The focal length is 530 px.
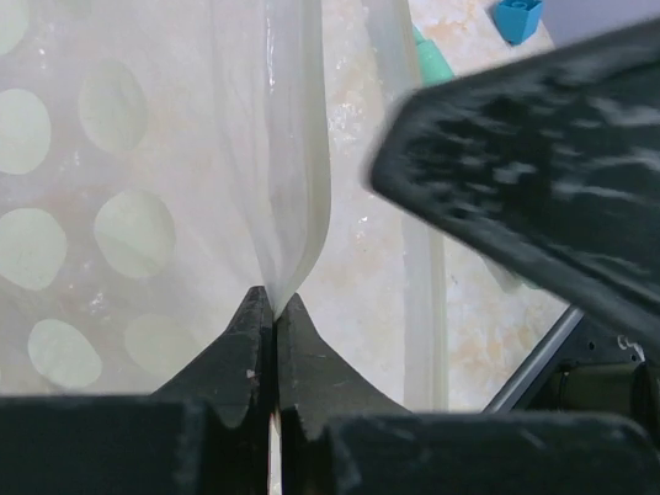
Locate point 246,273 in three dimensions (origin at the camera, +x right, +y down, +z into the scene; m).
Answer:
(-0.049, 0.015, 0.304)

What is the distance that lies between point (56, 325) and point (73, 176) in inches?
3.00

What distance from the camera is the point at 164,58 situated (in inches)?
11.93

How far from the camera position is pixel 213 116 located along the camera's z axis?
1.028 ft

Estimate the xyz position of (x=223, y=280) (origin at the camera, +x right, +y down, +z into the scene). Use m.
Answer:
(-0.060, 0.018, 0.295)

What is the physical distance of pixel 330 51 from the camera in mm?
378

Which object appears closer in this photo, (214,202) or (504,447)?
(504,447)

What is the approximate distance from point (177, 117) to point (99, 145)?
50 mm

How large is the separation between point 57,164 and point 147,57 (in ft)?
0.281

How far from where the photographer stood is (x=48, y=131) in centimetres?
25.8

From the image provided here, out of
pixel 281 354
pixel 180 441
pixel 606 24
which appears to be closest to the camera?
pixel 180 441

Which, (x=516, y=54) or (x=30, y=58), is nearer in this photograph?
(x=30, y=58)

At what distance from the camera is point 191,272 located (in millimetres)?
286

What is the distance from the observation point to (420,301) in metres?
0.374

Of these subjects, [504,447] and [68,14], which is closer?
[504,447]

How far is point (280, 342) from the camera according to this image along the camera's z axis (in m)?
0.103

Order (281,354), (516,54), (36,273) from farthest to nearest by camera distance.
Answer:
(516,54), (36,273), (281,354)

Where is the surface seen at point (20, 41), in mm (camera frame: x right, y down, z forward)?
(-161, -108, 258)

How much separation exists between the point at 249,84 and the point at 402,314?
0.591 ft

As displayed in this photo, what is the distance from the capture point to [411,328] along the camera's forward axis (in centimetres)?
36.5

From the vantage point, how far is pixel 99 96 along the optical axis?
0.276 meters

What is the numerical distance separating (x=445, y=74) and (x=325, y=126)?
0.104m

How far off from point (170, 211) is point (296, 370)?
0.217 metres
